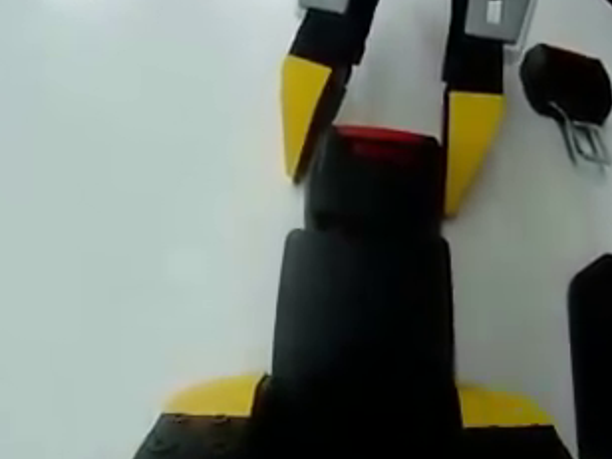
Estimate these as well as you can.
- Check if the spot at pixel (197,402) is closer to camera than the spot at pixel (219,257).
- Yes.
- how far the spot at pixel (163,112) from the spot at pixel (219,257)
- 9.5 centimeters.
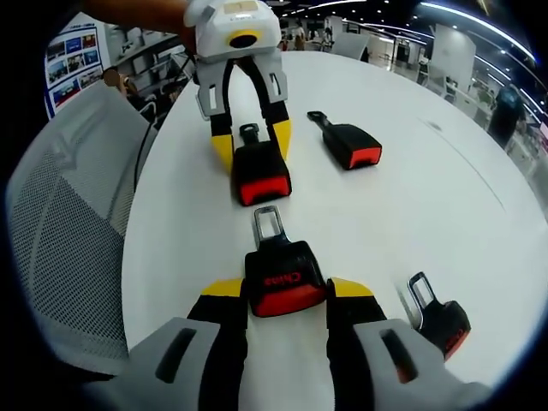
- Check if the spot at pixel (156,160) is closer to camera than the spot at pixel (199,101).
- No.
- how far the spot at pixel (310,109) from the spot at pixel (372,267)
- 30.2 centimeters.
